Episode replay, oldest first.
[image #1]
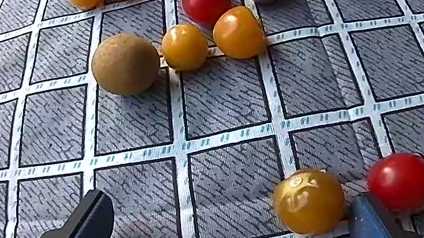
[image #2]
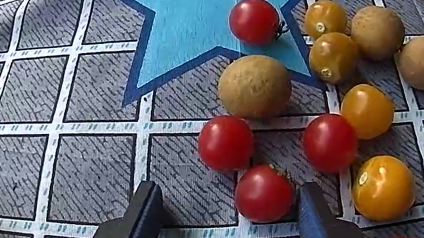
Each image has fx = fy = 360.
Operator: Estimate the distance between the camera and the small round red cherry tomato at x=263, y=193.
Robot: 0.112 meters.
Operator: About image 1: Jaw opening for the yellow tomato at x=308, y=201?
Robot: 0.023 meters.
